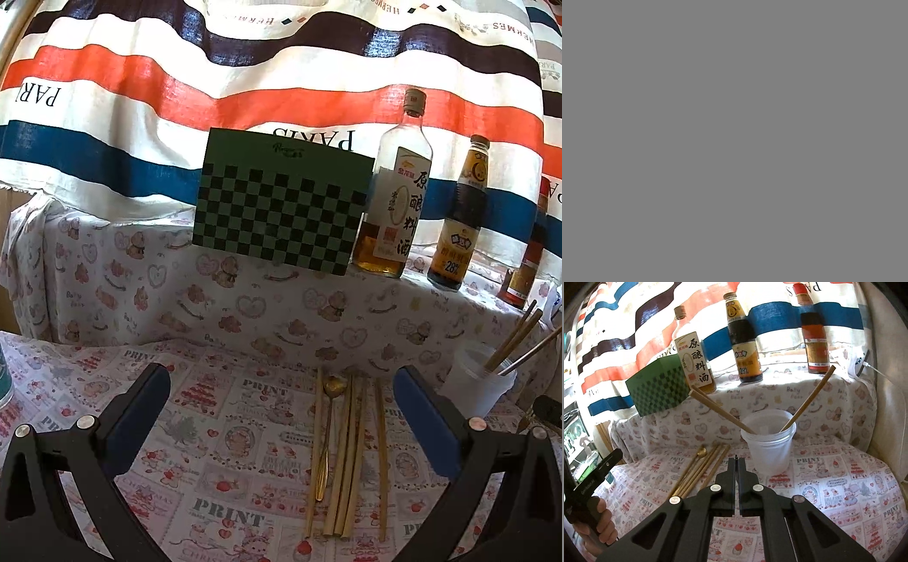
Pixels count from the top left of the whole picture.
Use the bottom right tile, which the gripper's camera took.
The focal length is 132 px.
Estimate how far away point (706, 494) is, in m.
0.07
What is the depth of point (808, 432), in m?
0.30
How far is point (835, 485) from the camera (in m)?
0.17
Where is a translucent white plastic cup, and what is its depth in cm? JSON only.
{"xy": [768, 446], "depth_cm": 19.4}
